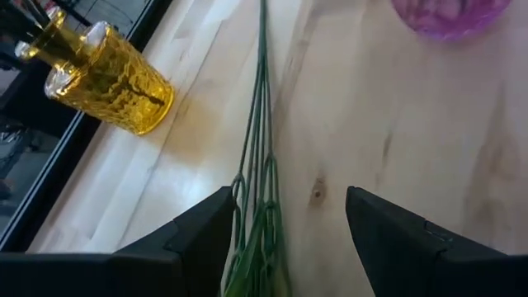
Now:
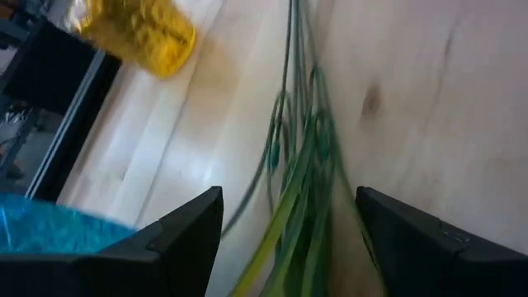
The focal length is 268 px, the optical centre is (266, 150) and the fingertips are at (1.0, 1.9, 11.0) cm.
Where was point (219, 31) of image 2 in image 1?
[193, 98]
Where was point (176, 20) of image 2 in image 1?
[154, 88]
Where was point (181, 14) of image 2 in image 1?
[159, 83]
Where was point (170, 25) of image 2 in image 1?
[147, 92]
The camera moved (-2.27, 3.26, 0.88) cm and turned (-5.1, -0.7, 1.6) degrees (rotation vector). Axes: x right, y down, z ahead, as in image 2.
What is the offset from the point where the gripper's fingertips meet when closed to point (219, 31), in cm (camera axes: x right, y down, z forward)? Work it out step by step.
Match in image 1: (193, 98)
Lens distortion: small
With the camera's turn undone = (193, 98) rotated by (5.1, 0.7, -1.6) degrees = (193, 75)
Parallax in y = 75 - 31 = 44 px
Pixels from centre = 75 - 150 = -75 px
Depth = (focal length * move down - pixels from centre * move ahead) / parallax = (268 * 3.26 - (-75) * 0.88) / 44 = (873.68 - (-66)) / 44 = 939.68 / 44 = 21.4 cm
Right of the camera = (x - centre x) * depth / focal length = (219 - 266) * 21.4 / 268 = -3.8 cm
Down from the camera = (y - centre y) * depth / focal length = (31 - 150) * 21.4 / 268 = -9.5 cm
Offset = (right, down, depth) - fingertips = (-3.8, -9.5, 21.4) - (1.0, 1.9, 11.0) = (-4.8, -11.4, 10.4) cm
Would closing now pinch that exact spot? no
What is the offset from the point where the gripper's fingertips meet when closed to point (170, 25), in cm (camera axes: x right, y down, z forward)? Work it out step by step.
Match in image 1: (147, 92)
Lens distortion: small
With the camera's turn undone = (147, 92) rotated by (5.1, 0.7, -1.6) degrees = (146, 70)
Parallax in y = 70 - 25 = 45 px
Pixels from centre = 70 - 150 = -80 px
Depth = (focal length * move down - pixels from centre * move ahead) / parallax = (268 * 3.26 - (-80) * 0.88) / 45 = (873.68 - (-70.4)) / 45 = 944.08 / 45 = 21.0 cm
Right of the camera = (x - centre x) * depth / focal length = (170 - 266) * 21.0 / 268 = -7.5 cm
Down from the camera = (y - centre y) * depth / focal length = (25 - 150) * 21.0 / 268 = -9.8 cm
Offset = (right, down, depth) - fingertips = (-7.5, -9.8, 21.0) - (1.0, 1.9, 11.0) = (-8.5, -11.7, 10.0) cm
Would closing now pinch that exact spot? no
